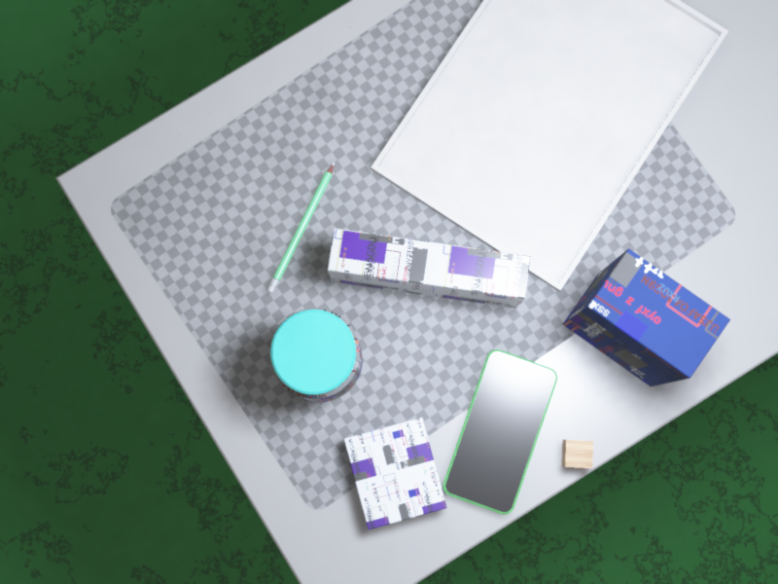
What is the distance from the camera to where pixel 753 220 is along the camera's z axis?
3.862ft

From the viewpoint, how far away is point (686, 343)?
1005mm

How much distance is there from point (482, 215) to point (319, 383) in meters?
0.25

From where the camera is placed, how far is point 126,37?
2018 mm

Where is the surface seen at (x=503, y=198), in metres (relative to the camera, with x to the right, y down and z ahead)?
(0.109, -0.089, 1.177)

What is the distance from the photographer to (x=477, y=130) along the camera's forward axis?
3.888 feet

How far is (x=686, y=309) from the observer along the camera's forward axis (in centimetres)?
100.8

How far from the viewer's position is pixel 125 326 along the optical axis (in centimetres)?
196.1

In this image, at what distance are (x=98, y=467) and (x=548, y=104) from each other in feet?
3.49

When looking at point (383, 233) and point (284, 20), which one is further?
point (284, 20)

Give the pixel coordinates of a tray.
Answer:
[547,119]

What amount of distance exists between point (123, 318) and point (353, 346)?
0.99 m

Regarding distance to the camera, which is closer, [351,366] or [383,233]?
[351,366]

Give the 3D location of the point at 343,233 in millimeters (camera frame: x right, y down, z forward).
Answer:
(-40, -52, 1094)

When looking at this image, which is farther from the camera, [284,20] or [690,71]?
[284,20]

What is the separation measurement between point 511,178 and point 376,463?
0.978 feet

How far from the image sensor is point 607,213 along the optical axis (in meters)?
1.17

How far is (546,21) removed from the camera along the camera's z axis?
3.930 feet
